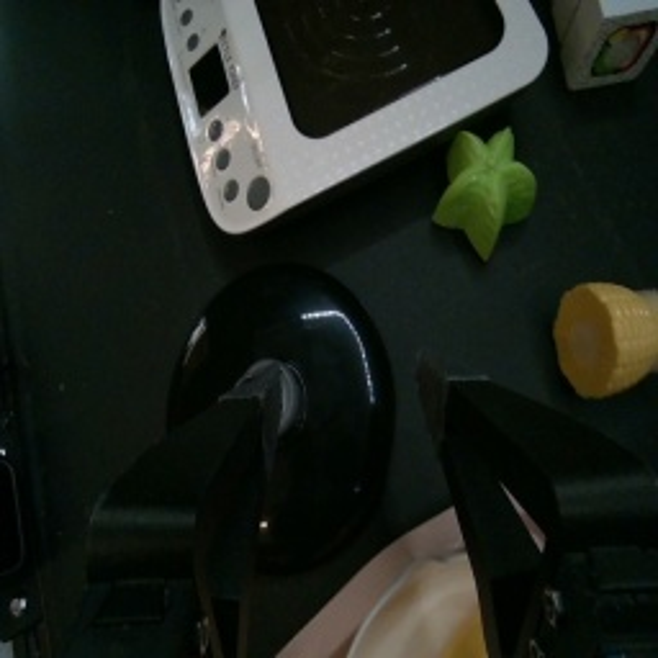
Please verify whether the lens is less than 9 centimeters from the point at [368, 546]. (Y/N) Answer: N
